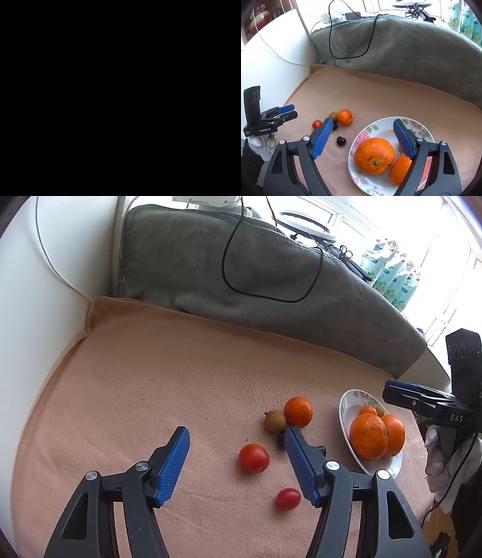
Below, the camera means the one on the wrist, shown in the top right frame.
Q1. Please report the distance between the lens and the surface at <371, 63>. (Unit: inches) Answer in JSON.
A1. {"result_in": 10.2}

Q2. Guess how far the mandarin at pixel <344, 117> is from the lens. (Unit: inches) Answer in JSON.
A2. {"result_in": 8.4}

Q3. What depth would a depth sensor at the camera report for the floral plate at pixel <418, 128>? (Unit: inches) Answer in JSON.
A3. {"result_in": 6.3}

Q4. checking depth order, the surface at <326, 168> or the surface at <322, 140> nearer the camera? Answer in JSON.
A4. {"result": "surface at <322, 140>"}

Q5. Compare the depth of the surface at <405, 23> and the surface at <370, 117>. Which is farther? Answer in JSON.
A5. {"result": "surface at <370, 117>"}

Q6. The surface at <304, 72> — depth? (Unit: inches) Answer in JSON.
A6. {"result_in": 16.1}

